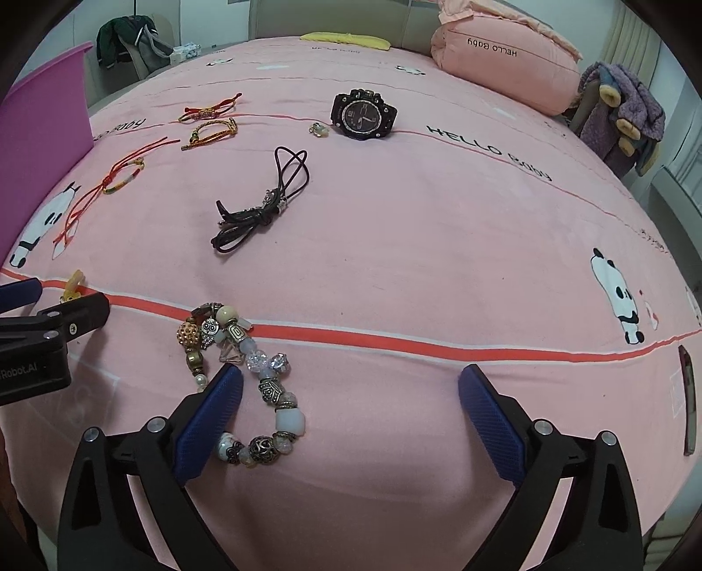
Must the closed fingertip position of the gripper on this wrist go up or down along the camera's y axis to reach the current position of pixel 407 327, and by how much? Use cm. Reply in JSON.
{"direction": "up", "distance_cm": 2.4}

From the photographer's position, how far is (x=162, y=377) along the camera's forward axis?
0.09 m

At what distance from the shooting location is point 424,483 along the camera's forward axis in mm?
82

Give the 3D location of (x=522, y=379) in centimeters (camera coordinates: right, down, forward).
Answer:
(8.3, 3.9, 10.9)

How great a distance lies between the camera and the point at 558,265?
0.549ft

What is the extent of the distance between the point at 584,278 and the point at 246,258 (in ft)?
0.84

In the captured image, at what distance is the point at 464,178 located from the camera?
0.21m

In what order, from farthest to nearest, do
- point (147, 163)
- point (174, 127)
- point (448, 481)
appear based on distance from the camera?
point (174, 127), point (147, 163), point (448, 481)

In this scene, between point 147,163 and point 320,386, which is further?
point 147,163

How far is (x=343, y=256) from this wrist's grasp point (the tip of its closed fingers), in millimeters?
59

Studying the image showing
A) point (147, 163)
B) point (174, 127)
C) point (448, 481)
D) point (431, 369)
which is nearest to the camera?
point (448, 481)

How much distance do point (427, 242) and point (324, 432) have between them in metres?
0.12

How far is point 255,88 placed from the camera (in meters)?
0.31

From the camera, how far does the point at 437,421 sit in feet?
0.32

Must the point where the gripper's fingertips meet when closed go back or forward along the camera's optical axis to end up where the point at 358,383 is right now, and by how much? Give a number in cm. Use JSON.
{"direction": "back", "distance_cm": 2.9}

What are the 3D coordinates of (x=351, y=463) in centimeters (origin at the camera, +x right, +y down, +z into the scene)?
(-0.1, 5.9, 8.5)

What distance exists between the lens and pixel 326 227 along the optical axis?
0.14 metres

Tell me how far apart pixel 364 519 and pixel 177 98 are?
1.864ft

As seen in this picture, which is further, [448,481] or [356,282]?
[356,282]

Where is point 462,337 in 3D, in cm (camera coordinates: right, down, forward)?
(5.1, 1.7, 11.7)

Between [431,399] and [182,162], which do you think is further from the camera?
[182,162]

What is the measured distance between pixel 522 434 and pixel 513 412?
0.036 ft

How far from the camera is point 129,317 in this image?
10.0cm

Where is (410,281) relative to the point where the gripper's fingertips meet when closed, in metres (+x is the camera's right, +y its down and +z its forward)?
(0.028, -0.046, 0.002)

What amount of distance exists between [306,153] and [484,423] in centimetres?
21.2

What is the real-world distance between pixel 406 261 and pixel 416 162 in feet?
0.41

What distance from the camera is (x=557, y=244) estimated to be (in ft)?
0.61
